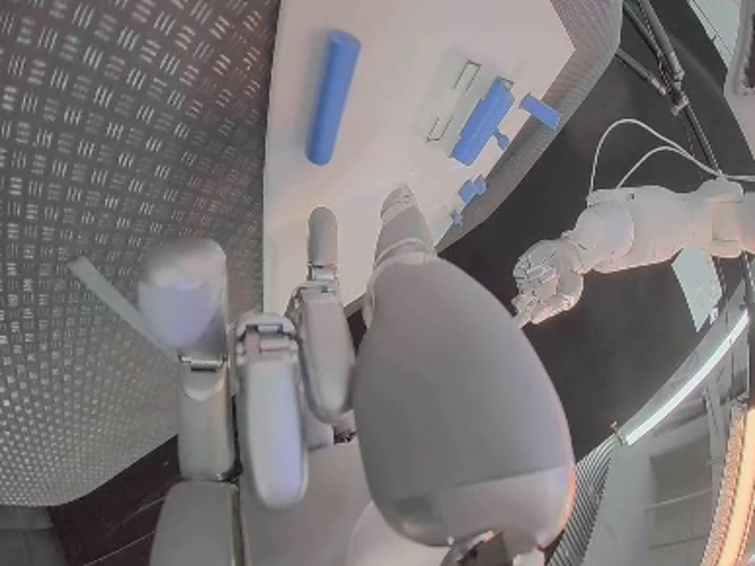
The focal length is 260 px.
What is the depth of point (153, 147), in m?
0.075
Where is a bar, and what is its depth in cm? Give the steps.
Position in the image: (332, 96)
Edges: (319, 164), (345, 34)
Span in the image = sqrt((345 - 319)^2 + (164 - 34)^2) = 133 px
True span ≈ 5.0 cm
Distance = focal length * true span / span in the image = 260 * 5.0 / 133 = 9.8 cm
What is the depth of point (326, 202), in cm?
17.3
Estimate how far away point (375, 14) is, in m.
0.091
